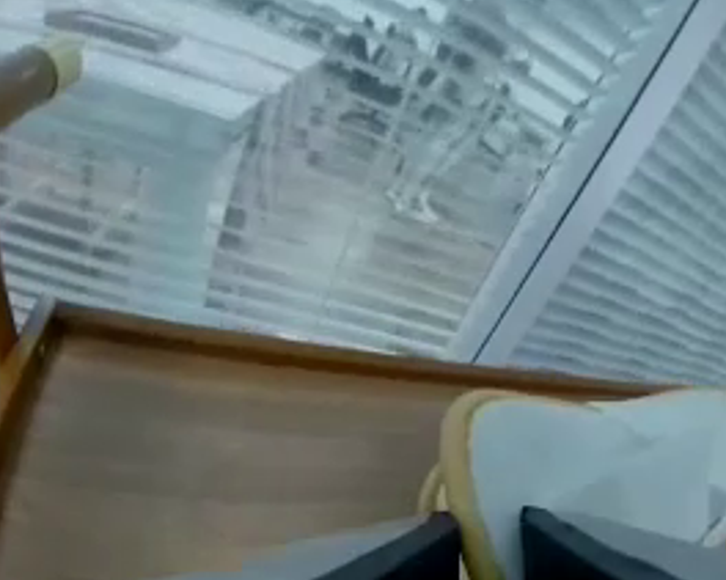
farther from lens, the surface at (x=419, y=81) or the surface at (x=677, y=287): the surface at (x=677, y=287)
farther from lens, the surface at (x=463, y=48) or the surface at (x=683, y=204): the surface at (x=683, y=204)
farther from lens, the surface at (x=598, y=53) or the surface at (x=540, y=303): the surface at (x=540, y=303)
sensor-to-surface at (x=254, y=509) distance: 18.4 centimeters
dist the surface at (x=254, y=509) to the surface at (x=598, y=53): 37.8 centimeters
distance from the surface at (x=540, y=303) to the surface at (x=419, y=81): 23.9 centimeters
